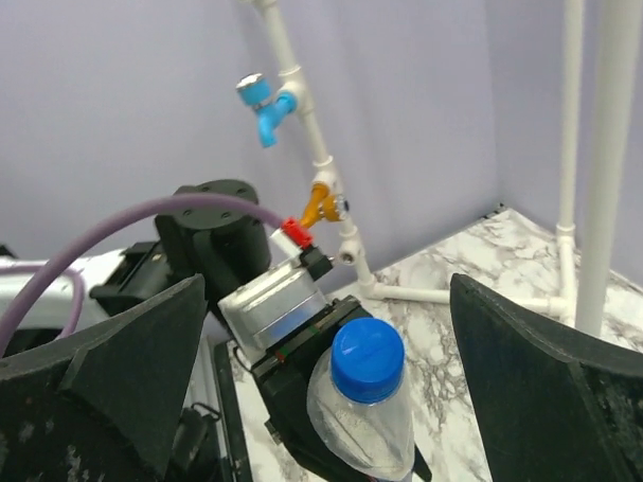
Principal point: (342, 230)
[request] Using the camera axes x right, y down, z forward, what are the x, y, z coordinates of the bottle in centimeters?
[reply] (0.7, 7.7, 18.0)
